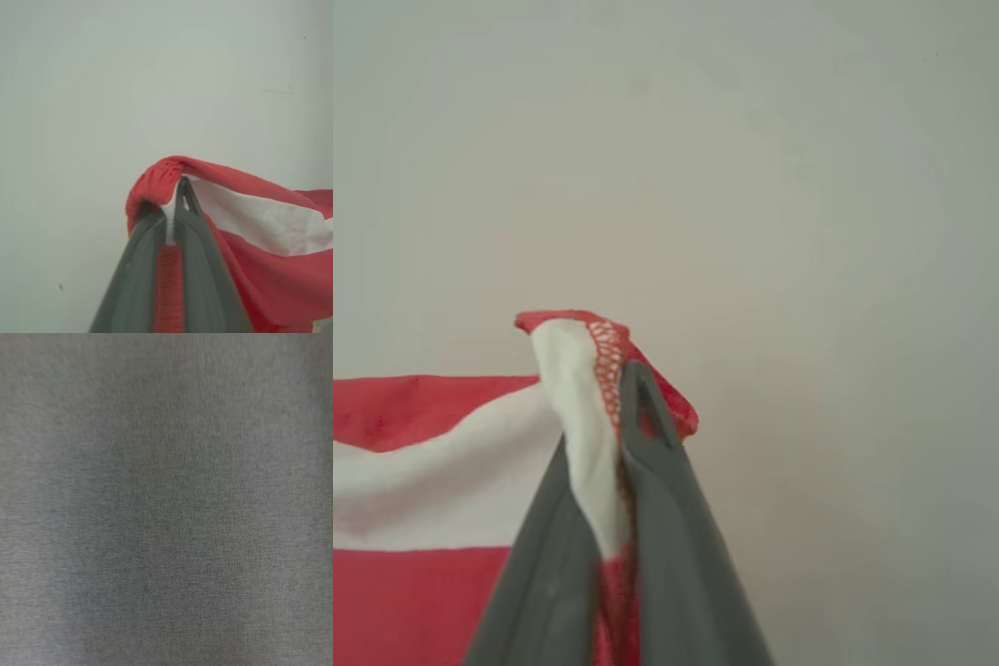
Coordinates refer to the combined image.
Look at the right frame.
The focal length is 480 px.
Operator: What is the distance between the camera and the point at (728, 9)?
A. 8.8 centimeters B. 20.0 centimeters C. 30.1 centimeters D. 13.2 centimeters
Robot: C
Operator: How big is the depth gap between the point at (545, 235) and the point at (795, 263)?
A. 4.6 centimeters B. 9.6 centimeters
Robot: A
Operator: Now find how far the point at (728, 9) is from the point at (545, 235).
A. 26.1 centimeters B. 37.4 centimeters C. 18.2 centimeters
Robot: C
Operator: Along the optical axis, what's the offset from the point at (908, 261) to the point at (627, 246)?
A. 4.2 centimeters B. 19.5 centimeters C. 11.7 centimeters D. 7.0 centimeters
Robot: D
